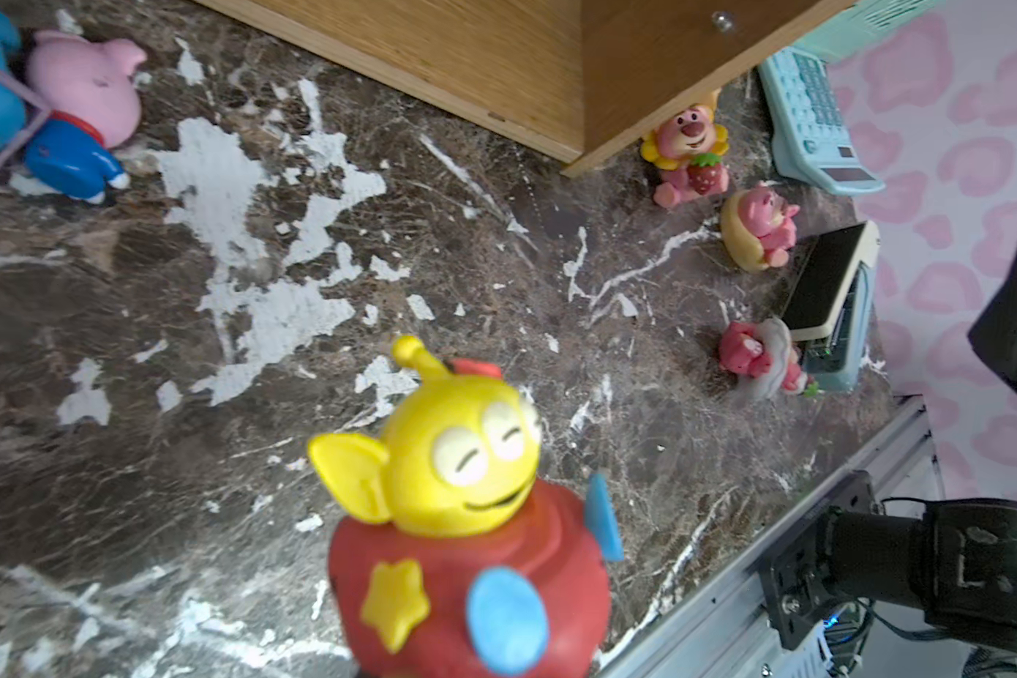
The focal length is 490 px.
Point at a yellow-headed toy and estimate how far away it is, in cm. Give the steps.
Position in the image: (443, 479)
Edges: (373, 523), (498, 378)
Apparent span = √((498 − 373)² + (523 − 378)²) = 191 px
Real span ≈ 2.4 cm
Depth = focal length × real span ÷ apparent span = 490 × 2.4 ÷ 191 = 6.2 cm
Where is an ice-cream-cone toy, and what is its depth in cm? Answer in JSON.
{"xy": [467, 552], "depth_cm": 6.2}
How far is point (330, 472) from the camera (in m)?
0.063
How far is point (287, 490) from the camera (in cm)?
19.9
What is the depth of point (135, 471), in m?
0.173
